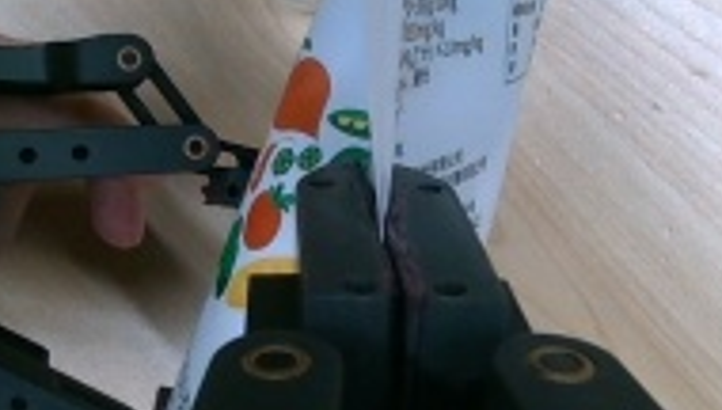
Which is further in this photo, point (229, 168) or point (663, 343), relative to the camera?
point (663, 343)

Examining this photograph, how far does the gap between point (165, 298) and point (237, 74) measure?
0.243 feet

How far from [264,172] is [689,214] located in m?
0.162

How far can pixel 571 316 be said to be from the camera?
0.258 m

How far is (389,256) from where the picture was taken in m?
0.092

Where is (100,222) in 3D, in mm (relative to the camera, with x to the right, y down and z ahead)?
(-62, 4, 192)

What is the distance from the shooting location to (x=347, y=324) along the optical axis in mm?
81

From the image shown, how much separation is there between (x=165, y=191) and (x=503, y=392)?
0.200 metres

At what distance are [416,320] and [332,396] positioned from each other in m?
0.016

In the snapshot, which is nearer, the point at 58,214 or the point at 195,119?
the point at 195,119

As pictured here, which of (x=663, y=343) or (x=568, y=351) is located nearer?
(x=568, y=351)

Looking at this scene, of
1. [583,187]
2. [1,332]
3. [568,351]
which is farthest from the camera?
[583,187]

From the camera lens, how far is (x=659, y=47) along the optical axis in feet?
0.841

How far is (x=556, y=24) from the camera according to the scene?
0.256 m

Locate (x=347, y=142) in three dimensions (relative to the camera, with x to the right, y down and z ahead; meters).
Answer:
(-0.002, -0.010, 0.136)

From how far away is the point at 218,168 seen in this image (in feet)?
0.561

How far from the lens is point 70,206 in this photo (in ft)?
0.844

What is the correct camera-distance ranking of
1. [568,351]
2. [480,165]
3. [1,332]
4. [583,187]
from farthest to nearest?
[583,187] → [1,332] → [480,165] → [568,351]

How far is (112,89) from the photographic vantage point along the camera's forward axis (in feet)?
0.537

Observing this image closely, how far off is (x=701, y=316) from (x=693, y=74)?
0.241ft

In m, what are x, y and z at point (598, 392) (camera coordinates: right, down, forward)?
(0.020, 0.016, 0.071)

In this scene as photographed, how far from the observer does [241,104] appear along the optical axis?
25.6cm

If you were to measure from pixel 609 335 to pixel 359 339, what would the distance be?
0.636 ft
